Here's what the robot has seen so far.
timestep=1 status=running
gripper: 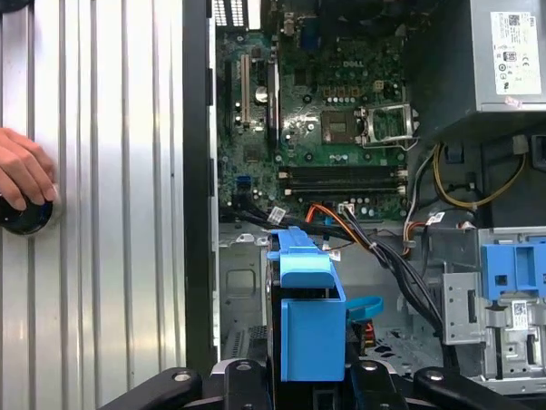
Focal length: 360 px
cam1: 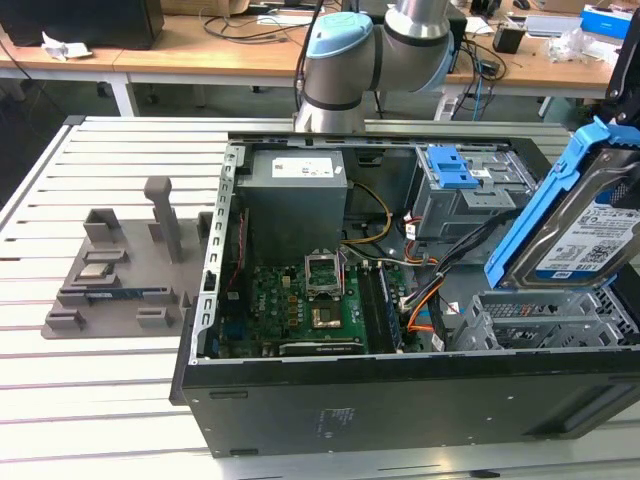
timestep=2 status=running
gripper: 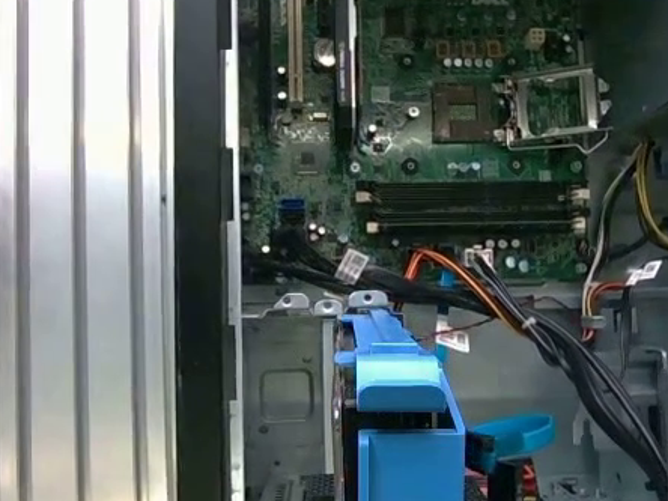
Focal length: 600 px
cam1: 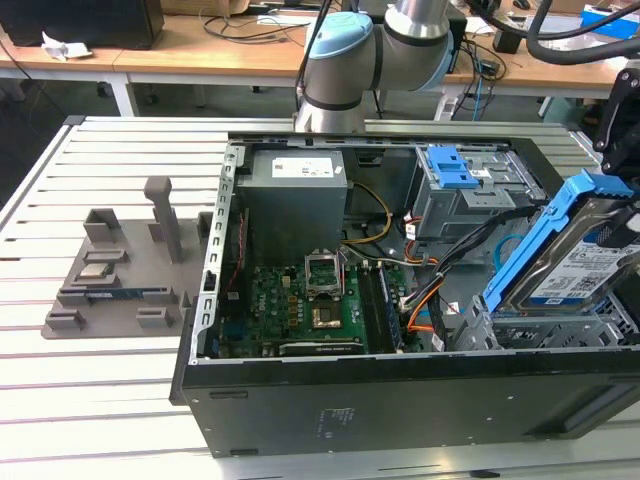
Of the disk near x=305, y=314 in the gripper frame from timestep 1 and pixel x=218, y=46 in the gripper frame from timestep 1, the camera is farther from pixel x=218, y=46 in the gripper frame from timestep 1.
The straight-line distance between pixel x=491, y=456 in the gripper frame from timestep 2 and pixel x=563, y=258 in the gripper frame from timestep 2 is 23.4cm.
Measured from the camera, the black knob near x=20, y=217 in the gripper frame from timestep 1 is 40.7cm away.
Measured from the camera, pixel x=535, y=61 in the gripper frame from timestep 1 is 32.3cm away.
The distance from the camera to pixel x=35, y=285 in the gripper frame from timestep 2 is 42.3cm.
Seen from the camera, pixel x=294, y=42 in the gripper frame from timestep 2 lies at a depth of 41.3cm.
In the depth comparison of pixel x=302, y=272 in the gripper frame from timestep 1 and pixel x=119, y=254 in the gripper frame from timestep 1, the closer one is pixel x=302, y=272 in the gripper frame from timestep 1.
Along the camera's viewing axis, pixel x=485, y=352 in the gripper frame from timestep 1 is 30.7cm out.
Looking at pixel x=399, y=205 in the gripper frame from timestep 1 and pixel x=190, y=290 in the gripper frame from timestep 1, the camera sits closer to pixel x=190, y=290 in the gripper frame from timestep 1.
